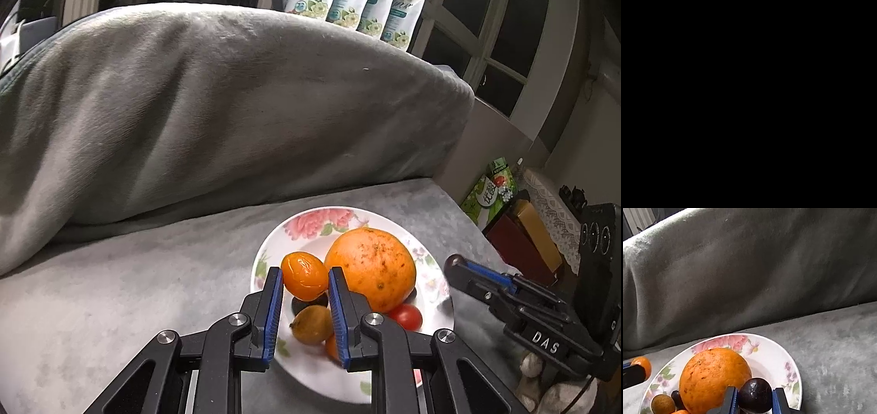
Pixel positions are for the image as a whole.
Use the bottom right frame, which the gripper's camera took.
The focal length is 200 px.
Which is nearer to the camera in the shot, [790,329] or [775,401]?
[775,401]

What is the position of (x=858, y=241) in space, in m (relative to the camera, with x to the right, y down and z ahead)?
(0.137, -0.096, 0.218)

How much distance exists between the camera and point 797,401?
14.0 cm

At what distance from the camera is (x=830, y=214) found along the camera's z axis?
206mm

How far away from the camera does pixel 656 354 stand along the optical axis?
318 mm

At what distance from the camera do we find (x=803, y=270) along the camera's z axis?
0.248m

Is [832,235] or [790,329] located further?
[790,329]

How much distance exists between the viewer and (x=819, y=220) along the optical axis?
8.40 inches

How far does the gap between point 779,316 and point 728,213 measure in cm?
16.0

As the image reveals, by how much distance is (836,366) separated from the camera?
0.188 metres

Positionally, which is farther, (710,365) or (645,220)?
(645,220)

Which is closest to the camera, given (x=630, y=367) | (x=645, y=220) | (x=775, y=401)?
(x=775, y=401)

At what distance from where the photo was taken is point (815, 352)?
215 mm

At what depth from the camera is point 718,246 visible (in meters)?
0.239

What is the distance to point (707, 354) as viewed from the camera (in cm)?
17.5

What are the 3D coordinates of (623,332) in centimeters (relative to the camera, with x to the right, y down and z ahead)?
(-23.2, 3.0, 30.7)

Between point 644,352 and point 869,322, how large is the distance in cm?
38.2

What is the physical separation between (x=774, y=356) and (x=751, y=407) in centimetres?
9.4

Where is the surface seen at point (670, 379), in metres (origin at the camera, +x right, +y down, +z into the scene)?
(-0.099, 0.082, 0.220)

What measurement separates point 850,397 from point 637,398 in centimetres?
28.1

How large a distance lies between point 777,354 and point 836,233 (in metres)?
0.167

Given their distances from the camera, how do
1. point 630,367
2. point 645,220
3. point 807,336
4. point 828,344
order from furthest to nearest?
point 645,220, point 807,336, point 828,344, point 630,367

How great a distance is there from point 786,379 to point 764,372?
33mm
